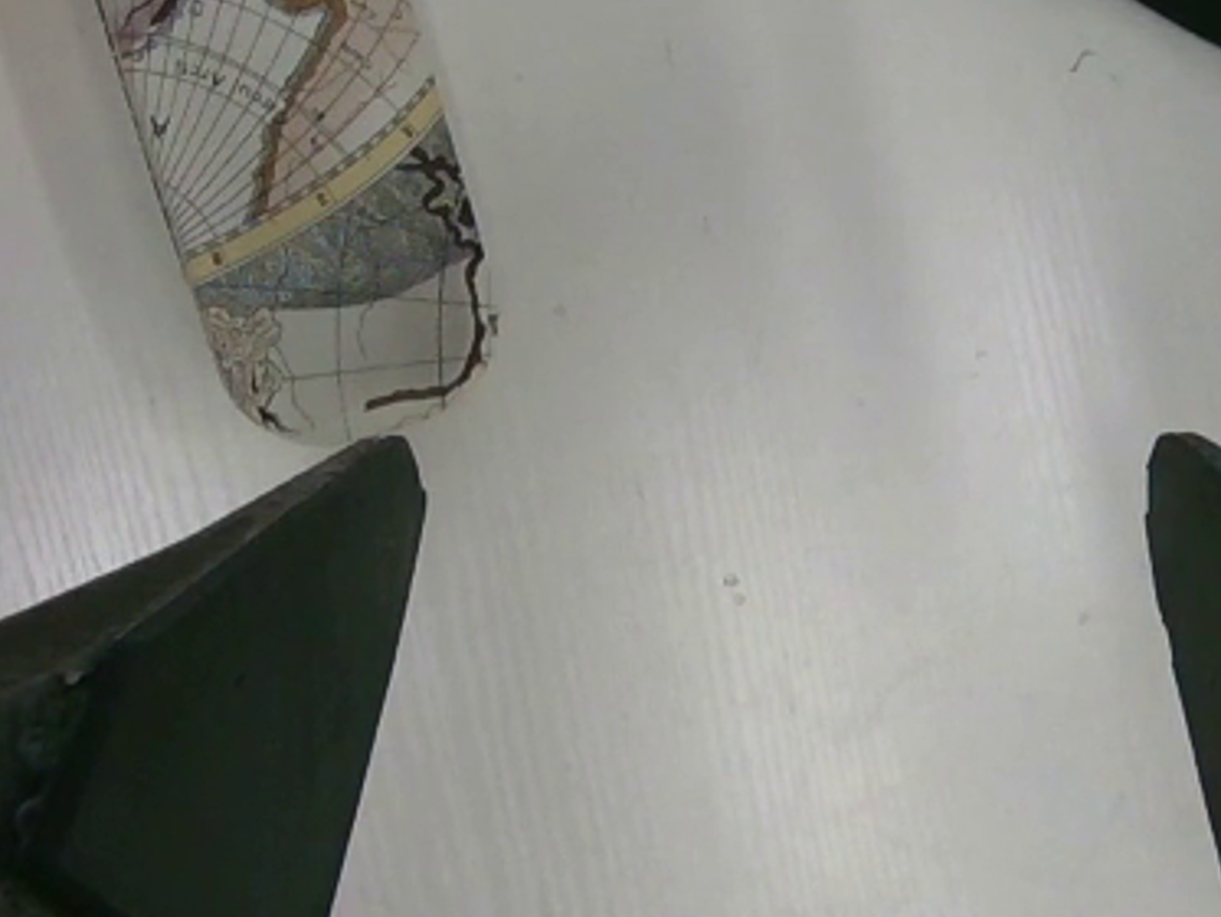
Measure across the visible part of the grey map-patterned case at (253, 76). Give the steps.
True size ≈ 6.0 cm
Opposite edges: (131, 115), (419, 25)
Size in pixels = √((419 - 131)² + (115 - 25)²) = 302 px
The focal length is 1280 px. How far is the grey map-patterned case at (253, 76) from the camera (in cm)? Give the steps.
Depth = focal length · true size / size in pixels = 1280 · 6.0 / 302 = 25.4 cm
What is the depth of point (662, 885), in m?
0.314
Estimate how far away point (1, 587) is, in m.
0.269
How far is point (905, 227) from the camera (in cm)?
34.6
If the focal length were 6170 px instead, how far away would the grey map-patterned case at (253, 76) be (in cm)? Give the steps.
Depth = focal length · true size / size in pixels = 6170 · 6.0 / 302 = 122.6 cm
